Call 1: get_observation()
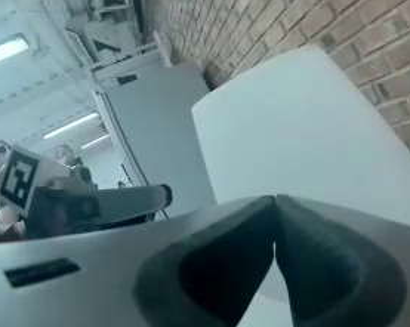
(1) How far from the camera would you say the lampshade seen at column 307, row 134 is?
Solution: ~0.14 metres
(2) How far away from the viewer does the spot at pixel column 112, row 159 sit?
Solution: ~4.55 metres
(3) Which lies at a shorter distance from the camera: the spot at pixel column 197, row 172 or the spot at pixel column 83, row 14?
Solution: The spot at pixel column 197, row 172
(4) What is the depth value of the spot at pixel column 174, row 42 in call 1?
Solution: ~1.58 metres
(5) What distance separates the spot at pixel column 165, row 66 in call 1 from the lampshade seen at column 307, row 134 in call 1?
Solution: ~1.74 metres
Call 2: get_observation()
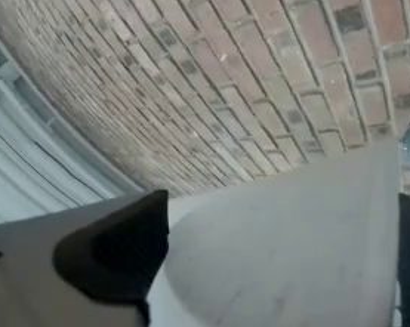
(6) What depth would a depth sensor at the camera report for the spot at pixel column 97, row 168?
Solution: ~1.54 metres
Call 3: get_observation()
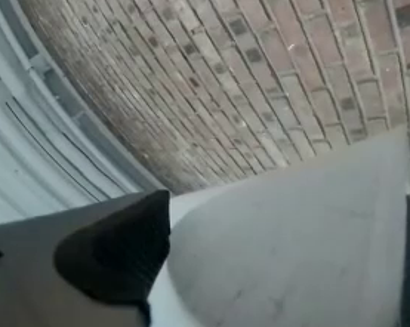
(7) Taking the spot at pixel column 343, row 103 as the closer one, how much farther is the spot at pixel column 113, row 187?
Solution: ~1.00 metres
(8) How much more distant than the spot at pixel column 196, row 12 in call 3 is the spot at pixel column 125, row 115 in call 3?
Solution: ~0.65 metres
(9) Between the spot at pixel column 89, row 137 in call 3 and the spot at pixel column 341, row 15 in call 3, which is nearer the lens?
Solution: The spot at pixel column 341, row 15 in call 3
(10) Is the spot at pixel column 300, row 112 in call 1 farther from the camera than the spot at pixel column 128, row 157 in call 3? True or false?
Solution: False
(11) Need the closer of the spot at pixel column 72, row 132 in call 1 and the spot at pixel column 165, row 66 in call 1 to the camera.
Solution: The spot at pixel column 165, row 66 in call 1
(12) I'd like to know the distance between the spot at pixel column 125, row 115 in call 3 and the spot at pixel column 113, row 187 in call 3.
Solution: ~0.53 metres
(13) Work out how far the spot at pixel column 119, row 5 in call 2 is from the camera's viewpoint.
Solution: ~0.41 metres
